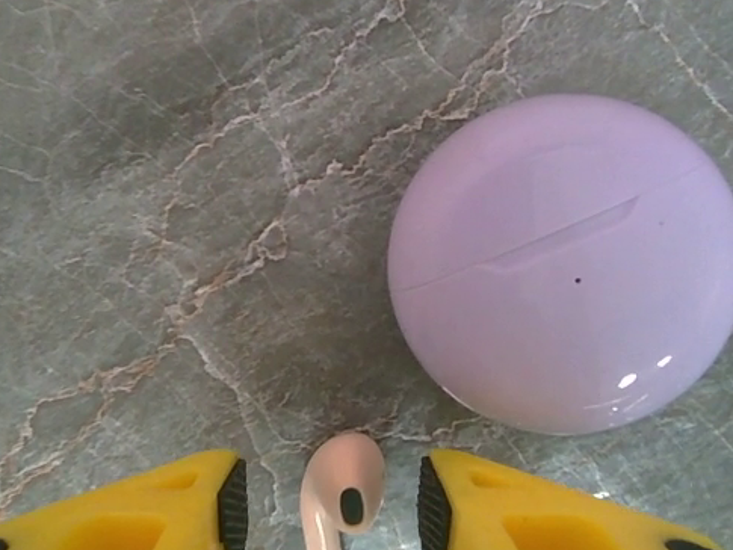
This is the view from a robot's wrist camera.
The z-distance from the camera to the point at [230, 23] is 0.096 m.
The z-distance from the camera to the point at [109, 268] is 0.105 m.
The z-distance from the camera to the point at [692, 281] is 0.081 m.
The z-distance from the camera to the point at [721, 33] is 0.093 m.
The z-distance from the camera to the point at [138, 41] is 0.098 m.
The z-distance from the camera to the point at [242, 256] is 0.103 m.
